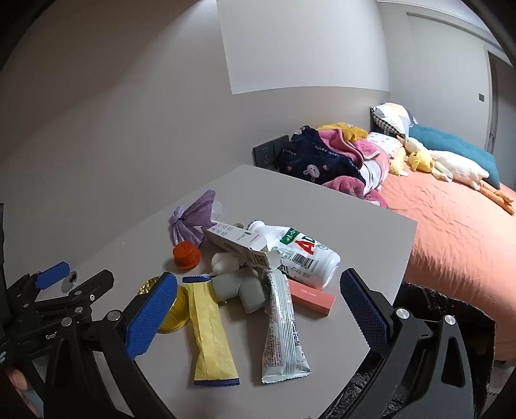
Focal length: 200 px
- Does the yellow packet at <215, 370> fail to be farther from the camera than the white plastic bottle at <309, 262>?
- yes
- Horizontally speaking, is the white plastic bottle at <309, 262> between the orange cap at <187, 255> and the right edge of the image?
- yes
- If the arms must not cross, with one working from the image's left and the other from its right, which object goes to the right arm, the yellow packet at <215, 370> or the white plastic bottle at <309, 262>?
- the white plastic bottle
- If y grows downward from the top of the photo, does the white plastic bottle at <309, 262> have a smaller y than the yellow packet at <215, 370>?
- yes
